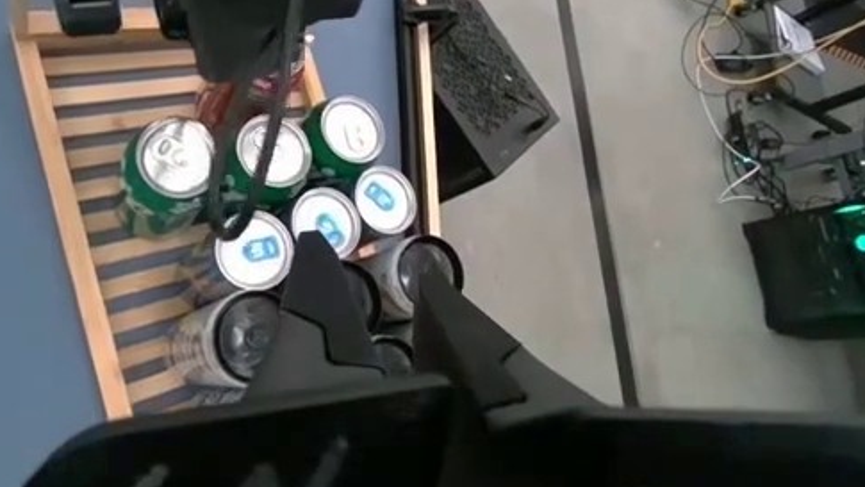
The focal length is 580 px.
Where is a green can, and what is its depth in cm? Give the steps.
Position in the image: (345, 127)
Edge pixels: (337, 97), (353, 179)
Size in the image = sqrt((353 - 337)**2 + (179 - 97)**2) = 84 px
True size ~ 6.5 cm
Depth = focal length * true size / size in the image = 580 * 6.5 / 84 = 44.9 cm
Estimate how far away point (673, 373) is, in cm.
203.8
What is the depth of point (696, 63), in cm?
263.4
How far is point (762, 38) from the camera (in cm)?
278.8
